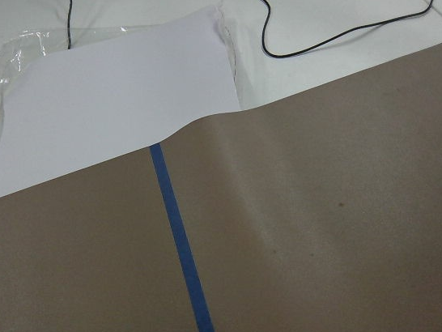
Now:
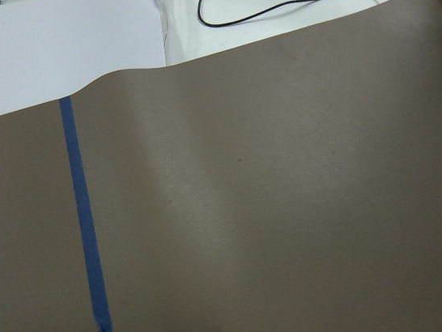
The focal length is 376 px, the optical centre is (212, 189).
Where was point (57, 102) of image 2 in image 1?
[148, 149]
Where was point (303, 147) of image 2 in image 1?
[408, 189]
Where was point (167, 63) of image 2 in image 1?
[240, 100]
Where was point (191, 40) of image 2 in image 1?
[258, 72]
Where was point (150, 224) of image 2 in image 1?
[255, 275]
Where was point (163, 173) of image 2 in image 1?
[262, 220]
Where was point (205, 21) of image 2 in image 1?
[270, 52]
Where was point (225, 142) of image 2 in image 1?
[323, 186]
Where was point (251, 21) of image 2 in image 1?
[317, 49]
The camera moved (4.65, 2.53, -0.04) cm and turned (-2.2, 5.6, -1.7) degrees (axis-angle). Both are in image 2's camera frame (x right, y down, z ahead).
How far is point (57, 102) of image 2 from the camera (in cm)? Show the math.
Same point in image 1: (148, 149)
Lens distortion: small
With the camera's turn undone = (148, 149) rotated by (2.2, -5.6, 1.7) degrees = (110, 131)
Disparity in x = 110 - 57 = 53 px
Pixels from centre = 110 - 212 = -102 px
Depth = (focal length × move right - pixels from centre × move ahead) / disparity = (376 × 4.65 - (-102) × (-0.04)) / 53 = (1748.4 - 4.08) / 53 = 1744.32 / 53 = 32.9 cm
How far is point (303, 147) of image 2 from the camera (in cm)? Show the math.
Same point in image 1: (408, 189)
Lens distortion: small
With the camera's turn undone = (408, 189) rotated by (2.2, -5.6, 1.7) degrees = (364, 180)
Disparity in x = 364 - 303 = 61 px
Pixels from centre = 364 - 212 = 152 px
Depth = (focal length × move right - pixels from centre × move ahead) / disparity = (376 × 4.65 - 152 × (-0.04)) / 61 = (1748.4 - (-6.08)) / 61 = 1754.48 / 61 = 28.8 cm
